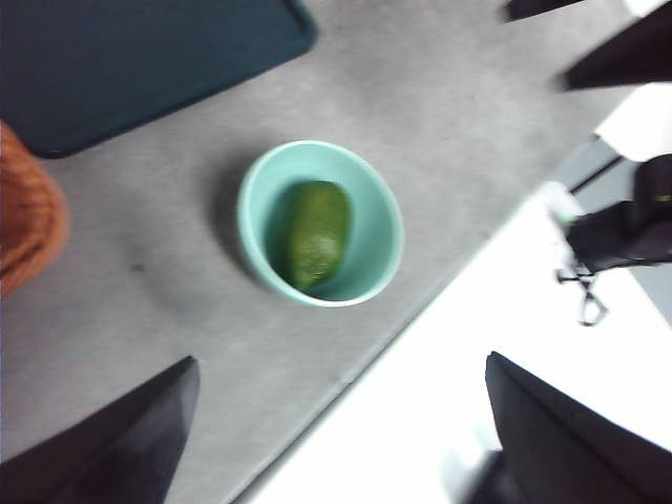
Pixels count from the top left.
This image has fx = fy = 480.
Seen from the camera, point (x=68, y=39) lies at a depth of 33 centimetres.
The straight-line distance between point (x=56, y=260) and point (x=383, y=453) is 26 centimetres.
Measured from the camera, point (x=383, y=453) is 35 centimetres away.
From where the picture was taken, point (x=85, y=471) is about 8 centimetres away.
Point (x=85, y=471) and point (x=236, y=148) sit about 32 centimetres from each other.
Weighing point (x=348, y=440) against point (x=56, y=260) for camera distance, the nearer is point (x=56, y=260).
